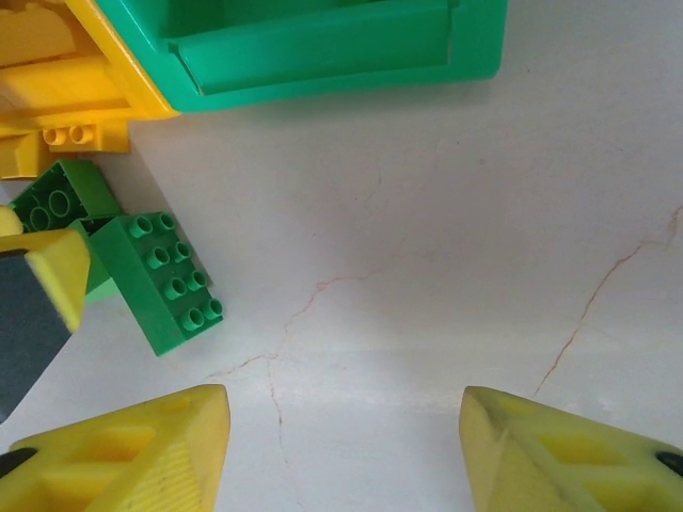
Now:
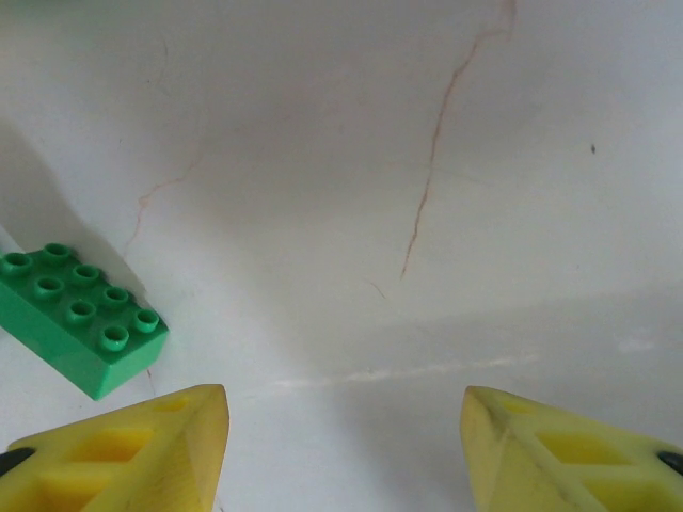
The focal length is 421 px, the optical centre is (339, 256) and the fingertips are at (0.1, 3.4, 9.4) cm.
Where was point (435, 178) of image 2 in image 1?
[582, 330]
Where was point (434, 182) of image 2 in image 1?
[581, 333]
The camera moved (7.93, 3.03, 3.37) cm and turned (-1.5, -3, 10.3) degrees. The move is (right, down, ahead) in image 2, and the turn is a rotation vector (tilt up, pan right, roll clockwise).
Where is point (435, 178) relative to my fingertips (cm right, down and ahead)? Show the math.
Same point in image 1: (582, 330)
Lens distortion: small
Without the rotation = (582, 330) rotated by (1.5, 3, -10.3) degrees = (620, 273)
Disparity in x = 620 - 435 = 185 px
Pixels from centre = 620 - 339 = 281 px
Depth = (focal length * move right - pixels from centre * move ahead) / disparity = (421 * 7.93 - 281 * 3.37) / 185 = (3338.53 - 946.97) / 185 = 2391.56 / 185 = 12.9 cm
Right of the camera = (x - centre x) * depth / focal length = (435 - 339) * 12.9 / 421 = 2.9 cm
Down from the camera = (y - centre y) * depth / focal length = (178 - 256) * 12.9 / 421 = -2.4 cm
From the fingertips = (right, down, depth) - fingertips = (2.9, -2.4, 12.9) - (0.1, 3.4, 9.4) = (2.8, -5.8, 3.5) cm
Is that point where the fingertips would close? no
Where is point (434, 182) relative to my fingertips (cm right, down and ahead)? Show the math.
Same point in image 1: (581, 333)
Lens distortion: small
Without the rotation = (581, 333) rotated by (1.5, 3, -10.3) degrees = (620, 276)
Disparity in x = 620 - 434 = 186 px
Pixels from centre = 620 - 339 = 281 px
Depth = (focal length * move right - pixels from centre * move ahead) / disparity = (421 * 7.93 - 281 * 3.37) / 186 = (3338.53 - 946.97) / 186 = 2391.56 / 186 = 12.9 cm
Right of the camera = (x - centre x) * depth / focal length = (434 - 339) * 12.9 / 421 = 2.9 cm
Down from the camera = (y - centre y) * depth / focal length = (182 - 256) * 12.9 / 421 = -2.3 cm
From the fingertips = (right, down, depth) - fingertips = (2.9, -2.3, 12.9) - (0.1, 3.4, 9.4) = (2.8, -5.7, 3.5) cm
Is that point where the fingertips would close? no
